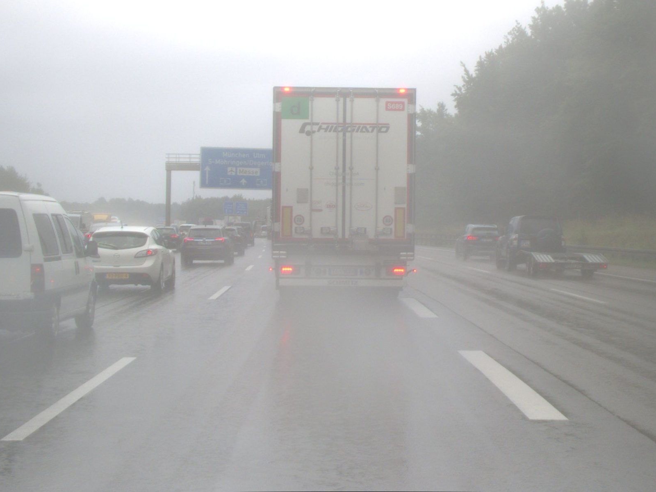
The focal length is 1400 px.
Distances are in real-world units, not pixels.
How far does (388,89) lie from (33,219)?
1018 cm

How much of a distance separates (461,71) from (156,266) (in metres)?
8.42

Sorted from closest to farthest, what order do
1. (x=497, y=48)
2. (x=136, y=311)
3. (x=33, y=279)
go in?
(x=33, y=279) → (x=497, y=48) → (x=136, y=311)

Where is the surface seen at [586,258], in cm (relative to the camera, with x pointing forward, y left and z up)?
(3983, -735, -35)

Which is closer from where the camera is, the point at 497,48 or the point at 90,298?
the point at 90,298

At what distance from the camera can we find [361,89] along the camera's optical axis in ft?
82.8

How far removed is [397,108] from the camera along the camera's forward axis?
25272 millimetres

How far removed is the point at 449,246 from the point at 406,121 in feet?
7.74

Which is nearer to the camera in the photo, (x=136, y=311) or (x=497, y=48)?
(x=497, y=48)

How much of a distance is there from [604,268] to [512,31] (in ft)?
52.4

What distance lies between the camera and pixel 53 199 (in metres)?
16.6

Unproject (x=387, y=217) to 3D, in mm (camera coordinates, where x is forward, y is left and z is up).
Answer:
(25324, -1076, 519)

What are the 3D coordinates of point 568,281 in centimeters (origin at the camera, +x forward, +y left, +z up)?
(3955, -678, -100)

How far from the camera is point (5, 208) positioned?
54.0 feet

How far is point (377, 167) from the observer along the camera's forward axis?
25307mm

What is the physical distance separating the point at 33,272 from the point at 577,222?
25.5 meters

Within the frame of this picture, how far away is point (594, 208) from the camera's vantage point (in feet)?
129

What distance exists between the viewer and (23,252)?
1648cm

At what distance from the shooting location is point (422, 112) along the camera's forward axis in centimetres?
2519

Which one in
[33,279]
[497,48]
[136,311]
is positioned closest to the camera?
[33,279]

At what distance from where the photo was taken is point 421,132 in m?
25.3

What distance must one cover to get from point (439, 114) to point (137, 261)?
7.96 m
